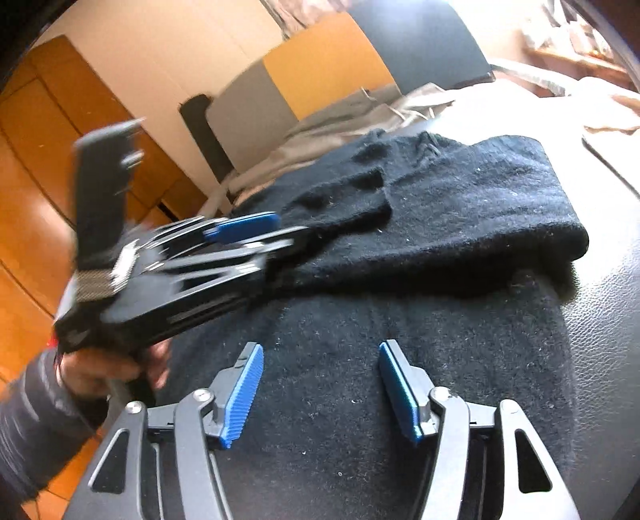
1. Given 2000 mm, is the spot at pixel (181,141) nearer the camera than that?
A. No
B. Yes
B
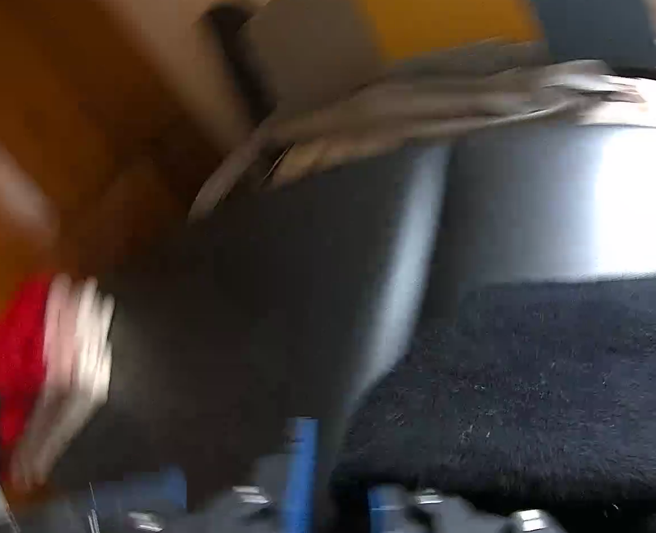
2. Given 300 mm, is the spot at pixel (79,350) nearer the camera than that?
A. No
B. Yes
A
